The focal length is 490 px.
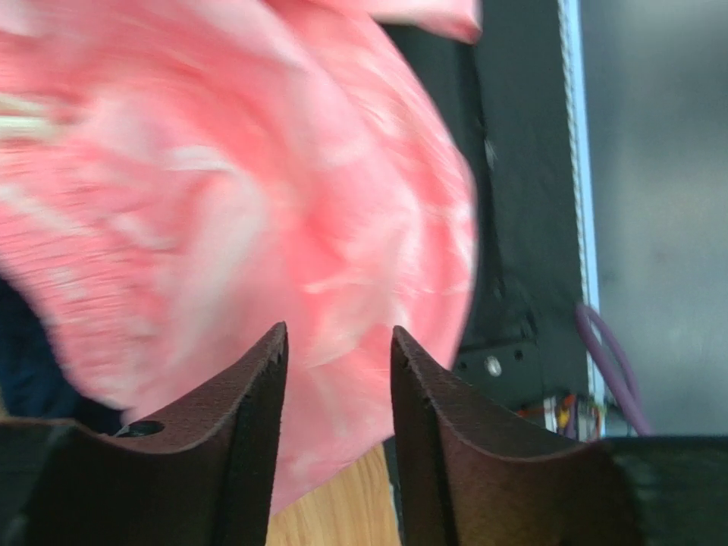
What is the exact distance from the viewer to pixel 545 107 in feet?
1.046

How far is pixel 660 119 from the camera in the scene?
329 millimetres

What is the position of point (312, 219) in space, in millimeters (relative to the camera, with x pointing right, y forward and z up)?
(-22, 211, 23)

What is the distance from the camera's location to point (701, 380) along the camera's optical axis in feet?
1.219

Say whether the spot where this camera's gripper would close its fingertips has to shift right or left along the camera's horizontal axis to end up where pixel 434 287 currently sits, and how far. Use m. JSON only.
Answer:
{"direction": "right", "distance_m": 0.039}

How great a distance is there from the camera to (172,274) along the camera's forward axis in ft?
0.682

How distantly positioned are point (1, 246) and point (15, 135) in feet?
0.147

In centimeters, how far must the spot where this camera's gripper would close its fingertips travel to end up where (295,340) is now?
6.8

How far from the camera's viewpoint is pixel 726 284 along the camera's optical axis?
358mm

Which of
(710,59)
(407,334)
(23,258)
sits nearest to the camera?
(407,334)

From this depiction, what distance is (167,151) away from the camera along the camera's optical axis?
0.199 meters

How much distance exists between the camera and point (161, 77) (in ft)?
0.647

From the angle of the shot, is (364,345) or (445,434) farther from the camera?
(364,345)

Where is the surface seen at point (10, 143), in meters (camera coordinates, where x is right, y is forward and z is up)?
(-0.141, 0.189, 0.052)

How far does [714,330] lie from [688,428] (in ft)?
0.254

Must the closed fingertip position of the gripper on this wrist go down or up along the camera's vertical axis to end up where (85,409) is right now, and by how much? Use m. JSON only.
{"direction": "down", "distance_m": 0.056}

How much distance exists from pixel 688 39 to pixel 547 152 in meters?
0.112

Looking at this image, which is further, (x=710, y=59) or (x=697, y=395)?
(x=697, y=395)

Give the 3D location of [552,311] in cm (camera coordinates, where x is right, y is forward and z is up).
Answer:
(13.0, 34.7, -2.7)

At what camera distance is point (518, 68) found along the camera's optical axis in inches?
12.29

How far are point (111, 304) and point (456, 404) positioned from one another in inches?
6.64

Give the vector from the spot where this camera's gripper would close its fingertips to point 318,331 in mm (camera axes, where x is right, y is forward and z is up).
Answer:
(-12, 65, -5)

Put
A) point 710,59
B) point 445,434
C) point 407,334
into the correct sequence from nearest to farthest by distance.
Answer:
point 445,434 < point 407,334 < point 710,59

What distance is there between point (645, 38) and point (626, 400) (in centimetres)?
24.6

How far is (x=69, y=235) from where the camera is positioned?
19.6 centimetres

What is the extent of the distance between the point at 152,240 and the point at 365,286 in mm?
93

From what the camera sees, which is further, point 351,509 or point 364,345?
point 351,509
